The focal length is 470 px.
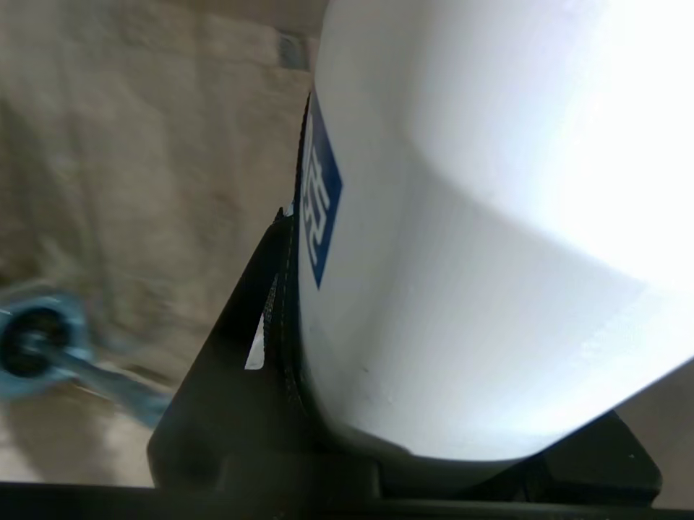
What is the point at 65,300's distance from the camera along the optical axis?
0.560 m

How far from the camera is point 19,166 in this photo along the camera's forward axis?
60.0cm

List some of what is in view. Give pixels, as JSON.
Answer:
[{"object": "white plastic cleaner bottle", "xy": [486, 253]}]

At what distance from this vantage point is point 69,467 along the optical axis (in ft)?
2.270

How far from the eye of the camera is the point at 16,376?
0.505m

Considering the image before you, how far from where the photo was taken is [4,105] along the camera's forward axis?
1.905 ft

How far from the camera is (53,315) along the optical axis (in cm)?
55.3
